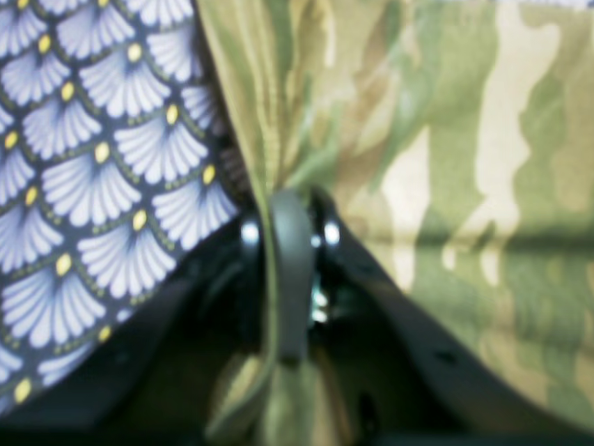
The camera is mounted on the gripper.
Q1. Could you estimate how far the tablecloth seen at column 1, row 191 is from the camera (centimetres)?
A1. The tablecloth seen at column 1, row 191 sits about 12.8 cm away.

Q2. How much distance separates the camera from point column 412, row 134 (centimetres)?
A2. The camera is 11.7 cm from point column 412, row 134.

Q3. Distance from camera to point column 26, row 256: does it exceed 30 cm?
A3. Nope.

Q4. How far does the camera sit from point column 16, row 3 (centimetres)?
A4. It's 14.7 cm away.

Q5. How far is point column 104, row 303 from where the picture was taken (centimetres)?
A5. I'd estimate 11.6 cm.

